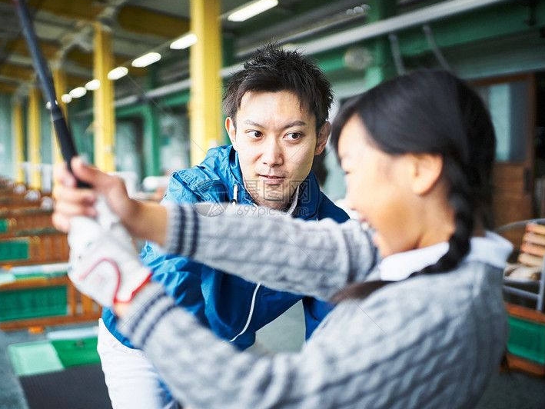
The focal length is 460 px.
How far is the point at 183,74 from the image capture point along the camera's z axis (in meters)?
3.88

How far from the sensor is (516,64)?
4.89m

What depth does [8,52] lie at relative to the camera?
2052 millimetres

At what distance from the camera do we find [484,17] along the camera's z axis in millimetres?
3750

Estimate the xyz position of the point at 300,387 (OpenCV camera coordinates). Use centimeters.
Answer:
(2, 15, 38)

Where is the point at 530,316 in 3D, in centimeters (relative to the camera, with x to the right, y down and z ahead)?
(125, 54, 229)

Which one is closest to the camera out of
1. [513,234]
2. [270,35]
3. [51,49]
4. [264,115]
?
[264,115]

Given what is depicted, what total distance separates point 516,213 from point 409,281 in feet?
17.3

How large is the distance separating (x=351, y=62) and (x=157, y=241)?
1.87 meters

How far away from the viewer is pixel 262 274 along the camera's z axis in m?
0.58

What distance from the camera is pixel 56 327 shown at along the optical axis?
2980 mm

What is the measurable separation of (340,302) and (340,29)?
4.46 m

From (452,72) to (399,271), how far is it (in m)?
0.23

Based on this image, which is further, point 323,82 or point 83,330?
point 83,330

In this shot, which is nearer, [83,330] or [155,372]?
[155,372]

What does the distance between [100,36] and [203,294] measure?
1.40 metres

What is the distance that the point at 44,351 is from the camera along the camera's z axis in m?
2.59

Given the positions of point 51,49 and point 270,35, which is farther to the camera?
point 270,35

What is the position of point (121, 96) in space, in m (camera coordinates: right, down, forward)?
(-0.59, -0.42, 1.76)

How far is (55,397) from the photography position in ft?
6.73

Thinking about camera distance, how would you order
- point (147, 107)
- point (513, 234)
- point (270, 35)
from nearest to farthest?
point (270, 35), point (513, 234), point (147, 107)

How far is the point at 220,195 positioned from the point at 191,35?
88.9 inches

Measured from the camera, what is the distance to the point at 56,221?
40 cm
